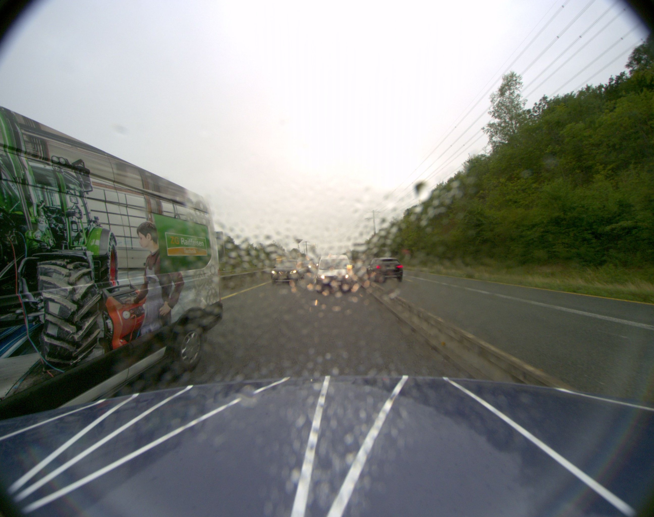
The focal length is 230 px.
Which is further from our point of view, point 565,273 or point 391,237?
point 391,237

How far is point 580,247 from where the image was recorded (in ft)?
38.9

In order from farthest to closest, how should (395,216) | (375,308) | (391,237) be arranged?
(395,216) > (391,237) > (375,308)

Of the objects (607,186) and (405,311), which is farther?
(607,186)

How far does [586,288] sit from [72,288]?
14366mm

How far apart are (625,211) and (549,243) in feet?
10.2

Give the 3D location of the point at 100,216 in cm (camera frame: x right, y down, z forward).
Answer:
(-211, -41, 212)

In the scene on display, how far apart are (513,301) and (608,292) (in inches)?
133

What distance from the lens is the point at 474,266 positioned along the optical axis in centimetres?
1976

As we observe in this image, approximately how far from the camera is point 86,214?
6.63ft

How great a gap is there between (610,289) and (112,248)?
14.2 meters

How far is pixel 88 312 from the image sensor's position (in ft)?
6.36

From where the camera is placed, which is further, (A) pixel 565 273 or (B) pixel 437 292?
(A) pixel 565 273

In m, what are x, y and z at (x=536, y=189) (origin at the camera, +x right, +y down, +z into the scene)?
(18.05, -6.20, 19.89)

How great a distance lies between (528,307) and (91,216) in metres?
10.0

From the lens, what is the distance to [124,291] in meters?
2.29

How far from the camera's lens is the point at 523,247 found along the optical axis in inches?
593

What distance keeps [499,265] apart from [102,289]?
21307 millimetres

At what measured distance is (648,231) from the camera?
9351 mm

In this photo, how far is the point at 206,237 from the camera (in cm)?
389

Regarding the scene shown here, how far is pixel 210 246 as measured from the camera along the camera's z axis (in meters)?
3.96

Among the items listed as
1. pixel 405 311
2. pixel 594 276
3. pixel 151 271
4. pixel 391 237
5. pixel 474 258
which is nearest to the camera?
pixel 151 271

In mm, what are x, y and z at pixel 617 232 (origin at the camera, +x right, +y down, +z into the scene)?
(13952, -1353, 11071)
